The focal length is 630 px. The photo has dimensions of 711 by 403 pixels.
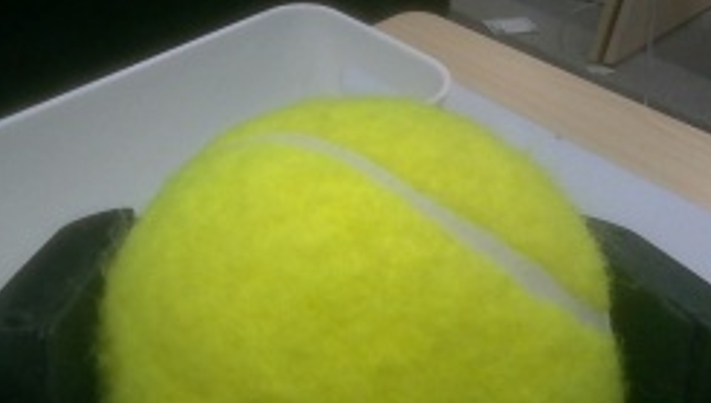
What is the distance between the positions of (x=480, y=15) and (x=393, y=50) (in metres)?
1.763

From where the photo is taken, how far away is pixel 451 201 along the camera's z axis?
7.0 cm

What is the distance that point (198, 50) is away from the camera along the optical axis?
26.1cm

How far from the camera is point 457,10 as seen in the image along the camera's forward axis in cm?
194.7

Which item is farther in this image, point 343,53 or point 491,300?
point 343,53

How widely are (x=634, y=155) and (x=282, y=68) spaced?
232 mm

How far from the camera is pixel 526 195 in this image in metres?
0.075

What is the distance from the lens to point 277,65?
0.295 m

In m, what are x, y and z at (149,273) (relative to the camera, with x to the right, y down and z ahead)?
(-0.023, 0.008, 0.069)

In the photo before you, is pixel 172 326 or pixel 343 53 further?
pixel 343 53

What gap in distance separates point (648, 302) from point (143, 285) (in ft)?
0.198

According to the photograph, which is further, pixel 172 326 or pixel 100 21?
pixel 100 21

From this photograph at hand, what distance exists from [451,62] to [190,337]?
44.1cm

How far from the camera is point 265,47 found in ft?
0.937

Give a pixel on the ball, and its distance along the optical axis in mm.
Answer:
(358,329), 63 mm

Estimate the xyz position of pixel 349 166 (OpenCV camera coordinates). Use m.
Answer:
(-0.001, -0.004, 0.069)

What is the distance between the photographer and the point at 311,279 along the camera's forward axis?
0.209 ft

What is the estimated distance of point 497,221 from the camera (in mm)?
71
